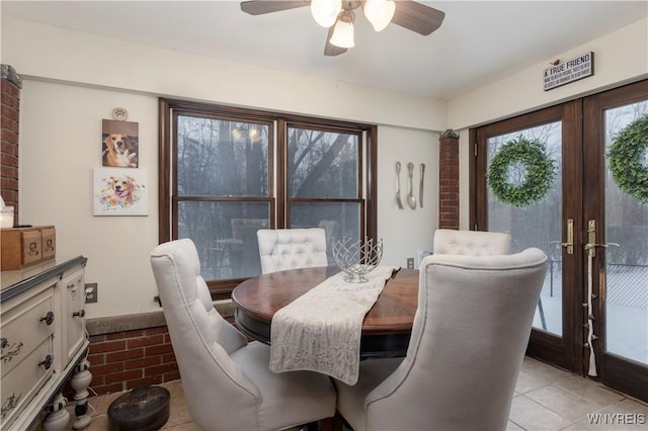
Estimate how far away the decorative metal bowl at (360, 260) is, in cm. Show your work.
Edge pixels: (332, 254), (382, 254)
Real size ≈ 30.4 cm
Size in the image = 382 - 332 = 50 px
Focal length ≈ 330 px
Distance from the camera = focal length * real size / size in the image = 330 * 30.4 / 50 = 200.6 cm
